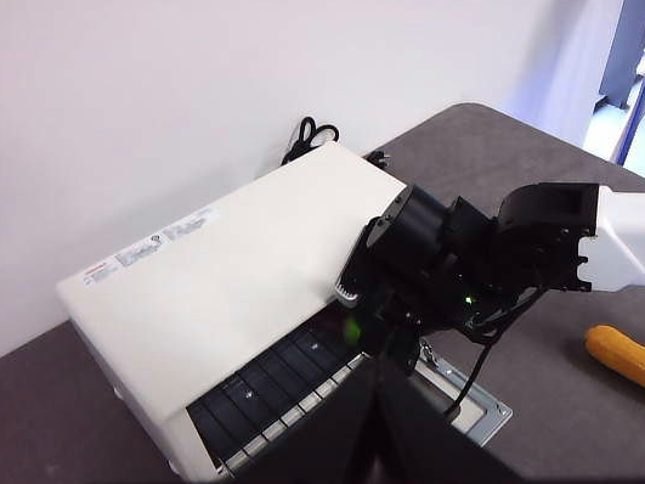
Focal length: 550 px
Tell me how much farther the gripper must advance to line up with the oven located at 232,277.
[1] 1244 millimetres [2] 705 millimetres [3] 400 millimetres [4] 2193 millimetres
[3] 400 millimetres
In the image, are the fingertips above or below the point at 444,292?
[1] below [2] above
[1] below
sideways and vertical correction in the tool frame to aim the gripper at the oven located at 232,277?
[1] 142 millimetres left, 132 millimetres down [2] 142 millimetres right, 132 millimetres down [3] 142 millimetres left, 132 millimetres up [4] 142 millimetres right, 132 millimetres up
[1] 142 millimetres left, 132 millimetres down
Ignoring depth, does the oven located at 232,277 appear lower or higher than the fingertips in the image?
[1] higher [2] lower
[1] higher
